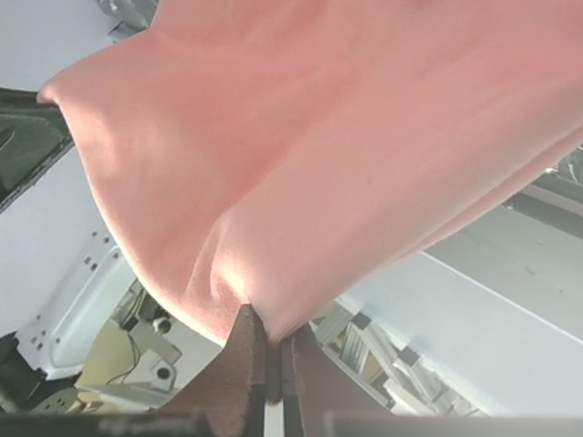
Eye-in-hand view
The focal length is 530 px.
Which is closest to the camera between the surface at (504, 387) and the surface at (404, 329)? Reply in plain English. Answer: It's the surface at (504, 387).
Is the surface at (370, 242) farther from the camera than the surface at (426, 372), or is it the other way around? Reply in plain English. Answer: The surface at (426, 372) is deeper.
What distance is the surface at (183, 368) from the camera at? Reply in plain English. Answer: That's 41.0 inches.
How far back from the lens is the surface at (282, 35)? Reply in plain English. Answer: Maybe 8.8 inches.
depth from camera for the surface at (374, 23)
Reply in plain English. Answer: Close to 7.9 inches.
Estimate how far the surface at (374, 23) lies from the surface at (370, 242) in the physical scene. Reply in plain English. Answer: Best guess: 4.1 inches.
